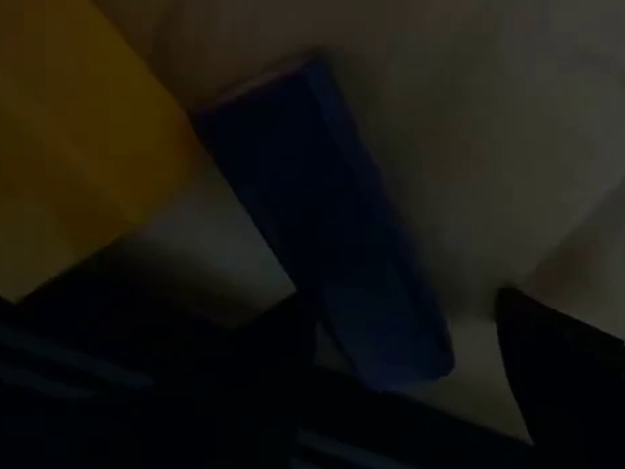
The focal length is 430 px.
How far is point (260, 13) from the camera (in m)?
0.068
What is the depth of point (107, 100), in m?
0.062
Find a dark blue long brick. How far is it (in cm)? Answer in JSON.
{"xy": [337, 243], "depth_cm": 8.1}
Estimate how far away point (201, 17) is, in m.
0.068
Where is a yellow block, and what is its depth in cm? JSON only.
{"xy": [40, 136], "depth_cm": 5.5}
